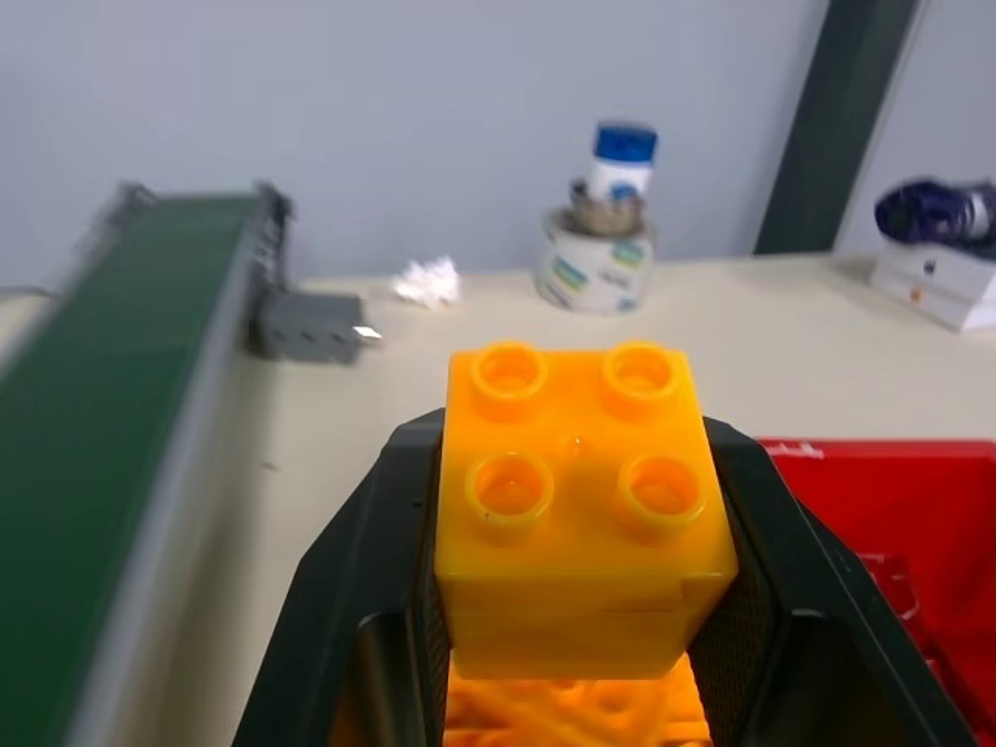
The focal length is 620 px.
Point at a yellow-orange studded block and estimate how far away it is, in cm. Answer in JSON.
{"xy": [585, 559], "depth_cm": 6.3}
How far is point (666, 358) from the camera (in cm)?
7.6
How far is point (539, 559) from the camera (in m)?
0.06
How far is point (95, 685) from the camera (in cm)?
14.3
